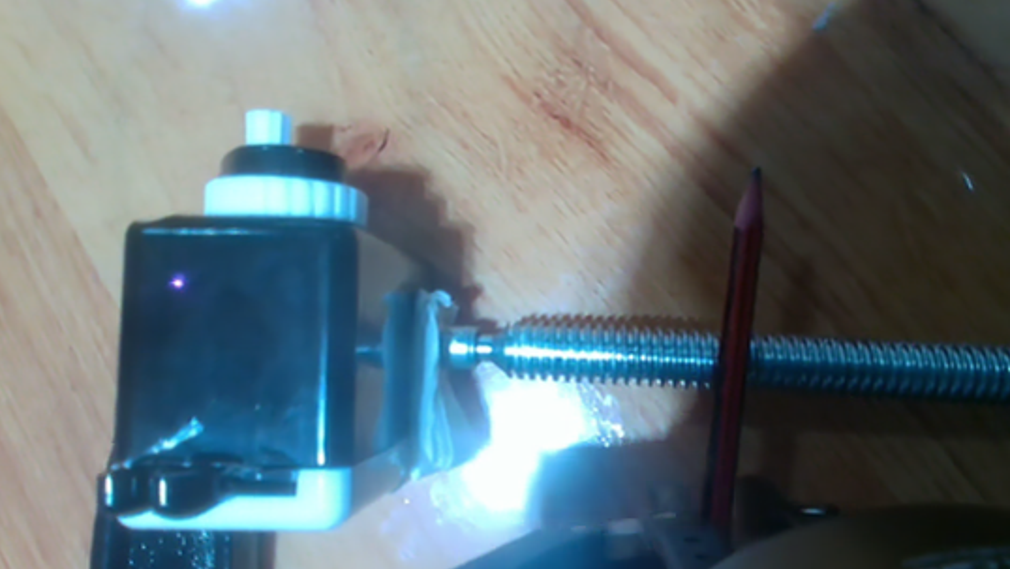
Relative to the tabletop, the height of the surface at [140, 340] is 0.084 meters.
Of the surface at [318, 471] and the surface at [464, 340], the surface at [318, 471] is higher.
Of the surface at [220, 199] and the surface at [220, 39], the surface at [220, 39] is lower.
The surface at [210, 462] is 0.086 meters above the tabletop.
